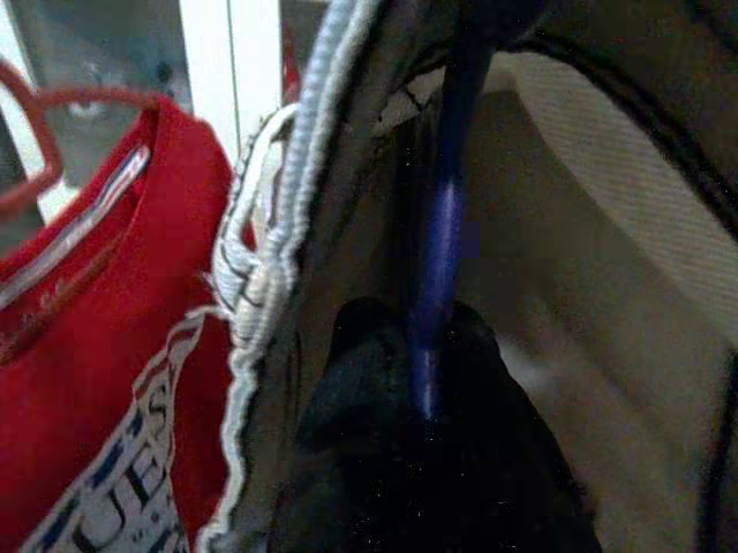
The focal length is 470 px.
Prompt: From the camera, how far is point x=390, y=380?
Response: ~2.6 inches.

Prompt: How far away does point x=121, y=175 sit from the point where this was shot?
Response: ~9.5 inches.

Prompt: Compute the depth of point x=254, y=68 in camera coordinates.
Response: ~23.2 inches.

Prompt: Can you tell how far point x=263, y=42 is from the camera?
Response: ~22.4 inches.

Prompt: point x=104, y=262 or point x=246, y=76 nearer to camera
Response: Point x=104, y=262.

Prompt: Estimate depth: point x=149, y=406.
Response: ~10.9 inches.

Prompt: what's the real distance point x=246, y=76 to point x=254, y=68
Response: ~0.6 inches.

